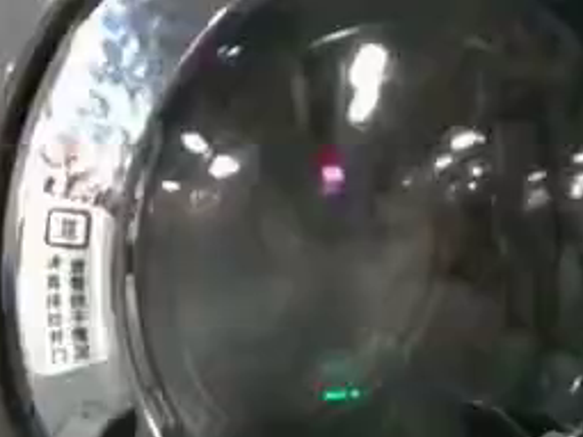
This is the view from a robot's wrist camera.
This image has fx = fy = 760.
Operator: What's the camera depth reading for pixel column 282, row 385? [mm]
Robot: 534
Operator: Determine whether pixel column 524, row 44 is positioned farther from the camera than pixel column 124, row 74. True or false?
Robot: True.
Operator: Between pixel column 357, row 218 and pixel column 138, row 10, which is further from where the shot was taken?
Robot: pixel column 357, row 218
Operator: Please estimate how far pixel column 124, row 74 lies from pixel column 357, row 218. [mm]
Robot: 193
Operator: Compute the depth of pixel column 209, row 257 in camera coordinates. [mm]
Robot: 520
